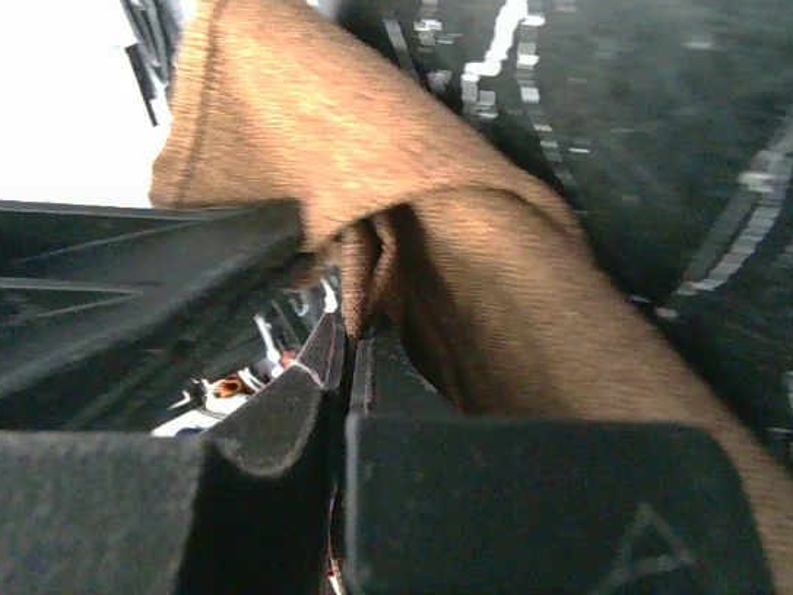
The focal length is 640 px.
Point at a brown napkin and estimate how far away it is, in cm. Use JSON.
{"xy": [308, 126], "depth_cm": 12.0}
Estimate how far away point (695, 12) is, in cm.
6.9
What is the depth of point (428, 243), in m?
0.108
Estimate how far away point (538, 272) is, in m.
0.096
